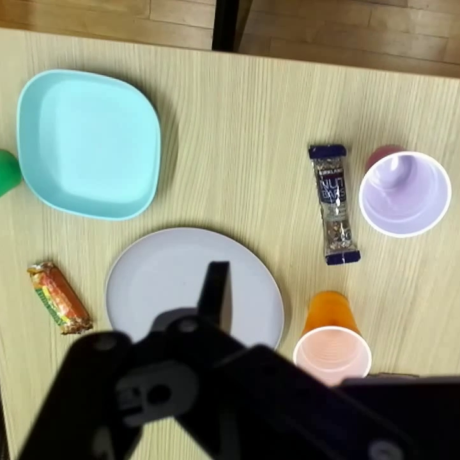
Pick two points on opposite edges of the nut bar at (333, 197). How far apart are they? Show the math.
True span ≈ 16.0 cm
Edges: (326, 144), (343, 264)
Apparent span = √((343 - 326)² + (264 - 144)²) = 121 px
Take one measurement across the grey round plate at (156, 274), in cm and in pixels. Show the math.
True span ≈ 25.2 cm
Edges: (107, 281), (279, 290)
Apparent span = √((279 - 107)² + (290 - 281)²) = 172 px
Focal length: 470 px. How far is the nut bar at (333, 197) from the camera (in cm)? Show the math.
Distance = focal length · true span / apparent span = 470 · 16.0 / 121 = 62.1 cm
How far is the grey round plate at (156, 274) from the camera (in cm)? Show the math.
Distance = focal length · true span / apparent span = 470 · 25.2 / 172 = 68.9 cm
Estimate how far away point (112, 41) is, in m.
0.57
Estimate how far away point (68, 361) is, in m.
0.10
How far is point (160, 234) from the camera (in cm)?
65.0
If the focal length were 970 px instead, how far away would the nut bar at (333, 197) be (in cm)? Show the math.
Distance = focal length · true span / apparent span = 970 · 16.0 / 121 = 128.3 cm
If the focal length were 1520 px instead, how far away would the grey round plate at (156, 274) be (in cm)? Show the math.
Distance = focal length · true span / apparent span = 1520 · 25.2 / 172 = 222.7 cm
